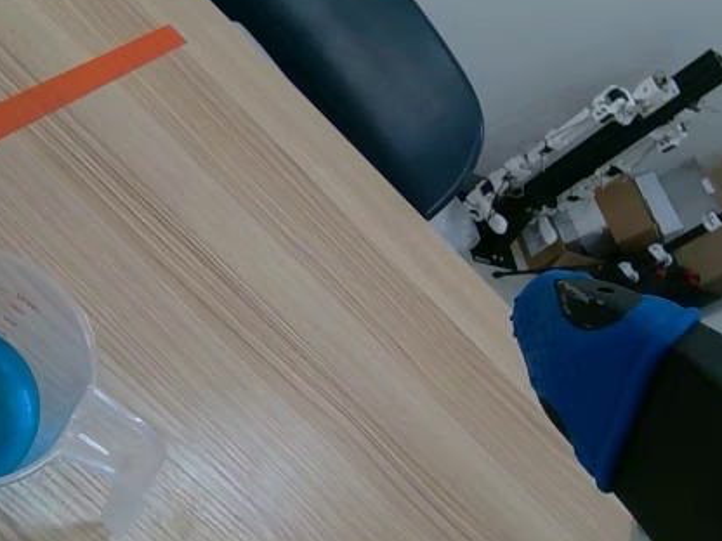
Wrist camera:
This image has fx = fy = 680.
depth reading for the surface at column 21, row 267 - 257mm.
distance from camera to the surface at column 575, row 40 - 1800mm.
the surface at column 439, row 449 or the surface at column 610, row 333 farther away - The surface at column 439, row 449.
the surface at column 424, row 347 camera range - 534mm.
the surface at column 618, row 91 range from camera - 1829mm.
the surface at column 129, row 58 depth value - 471mm.
